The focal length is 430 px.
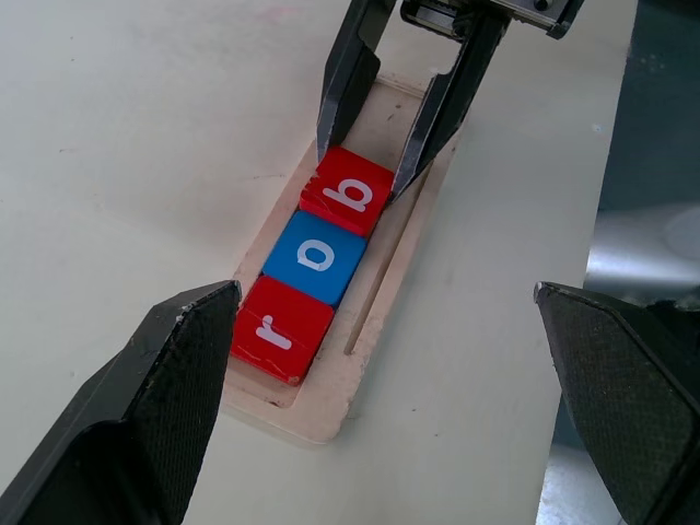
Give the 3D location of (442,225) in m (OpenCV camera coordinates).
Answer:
(0.039, -0.016, 0.185)

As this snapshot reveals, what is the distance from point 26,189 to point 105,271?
0.054m

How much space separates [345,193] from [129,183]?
3.67 inches

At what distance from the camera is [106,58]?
209 mm

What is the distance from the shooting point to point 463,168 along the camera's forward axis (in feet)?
0.644

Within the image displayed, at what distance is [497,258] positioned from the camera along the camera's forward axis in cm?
18.1

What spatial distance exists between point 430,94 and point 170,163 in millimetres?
114

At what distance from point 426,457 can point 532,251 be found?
0.096 metres

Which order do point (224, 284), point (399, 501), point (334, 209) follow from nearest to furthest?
point (224, 284)
point (399, 501)
point (334, 209)

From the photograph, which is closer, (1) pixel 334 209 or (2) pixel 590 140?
(1) pixel 334 209

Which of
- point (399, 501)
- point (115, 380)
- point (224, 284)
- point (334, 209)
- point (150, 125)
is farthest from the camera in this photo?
point (150, 125)

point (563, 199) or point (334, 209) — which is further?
point (563, 199)

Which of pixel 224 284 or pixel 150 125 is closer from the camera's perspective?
pixel 224 284

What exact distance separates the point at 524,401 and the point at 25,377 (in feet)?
0.590

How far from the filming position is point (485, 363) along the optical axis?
0.164m

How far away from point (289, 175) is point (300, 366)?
8.4 centimetres

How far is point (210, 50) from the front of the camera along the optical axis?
216mm

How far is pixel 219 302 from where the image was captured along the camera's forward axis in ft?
0.290

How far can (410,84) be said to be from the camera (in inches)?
8.30

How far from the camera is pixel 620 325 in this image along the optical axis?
71mm

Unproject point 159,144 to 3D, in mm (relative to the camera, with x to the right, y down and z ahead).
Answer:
(-85, -53, 192)

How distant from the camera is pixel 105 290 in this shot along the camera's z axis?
0.164m

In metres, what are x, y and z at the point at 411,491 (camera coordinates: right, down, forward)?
(0.021, 0.077, 0.145)
